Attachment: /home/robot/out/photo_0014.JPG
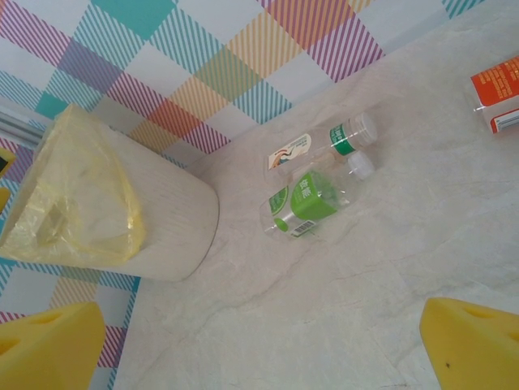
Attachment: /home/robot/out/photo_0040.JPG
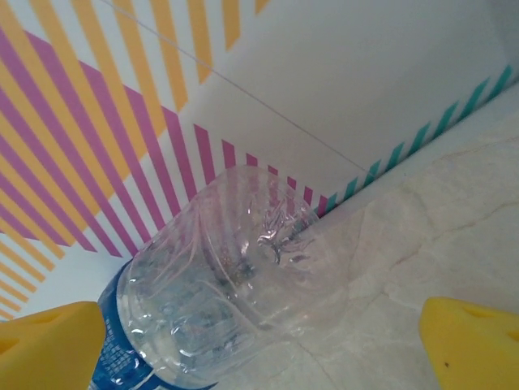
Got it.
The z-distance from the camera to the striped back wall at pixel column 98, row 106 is 9.5 centimeters.
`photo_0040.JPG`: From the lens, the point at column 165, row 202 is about 13.3 centimeters away.
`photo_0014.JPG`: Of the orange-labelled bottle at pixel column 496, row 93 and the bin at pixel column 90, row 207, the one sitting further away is the bin.
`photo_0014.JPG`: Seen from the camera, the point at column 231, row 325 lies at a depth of 48.5 centimeters.
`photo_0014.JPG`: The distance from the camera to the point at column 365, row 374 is 31.9 centimeters.
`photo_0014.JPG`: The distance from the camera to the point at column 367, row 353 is 32.6 centimeters.
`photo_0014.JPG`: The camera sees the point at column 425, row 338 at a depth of 9.0 centimeters.
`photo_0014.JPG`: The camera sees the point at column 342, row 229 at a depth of 40.6 centimeters.
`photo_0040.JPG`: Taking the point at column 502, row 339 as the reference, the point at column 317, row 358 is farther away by 6.3 centimeters.
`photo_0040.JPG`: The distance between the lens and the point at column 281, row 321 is 12.6 centimeters.
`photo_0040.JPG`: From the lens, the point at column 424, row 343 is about 9.3 centimeters away.
